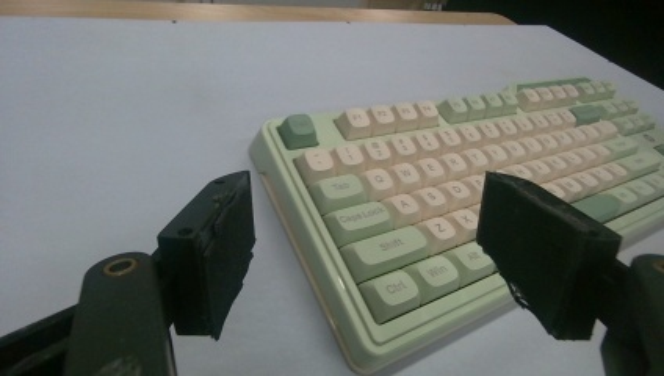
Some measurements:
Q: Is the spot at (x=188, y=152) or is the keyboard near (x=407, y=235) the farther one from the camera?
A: The spot at (x=188, y=152)
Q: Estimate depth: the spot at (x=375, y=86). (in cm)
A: Roughly 32.0 centimeters
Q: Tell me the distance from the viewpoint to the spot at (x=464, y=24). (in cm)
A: Roughly 53.8 centimeters
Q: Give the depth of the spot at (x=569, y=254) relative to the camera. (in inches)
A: Roughly 2.7 inches
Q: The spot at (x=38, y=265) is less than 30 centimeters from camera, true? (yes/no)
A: Yes
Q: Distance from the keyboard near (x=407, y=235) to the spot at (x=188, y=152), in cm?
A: Roughly 14.4 centimeters
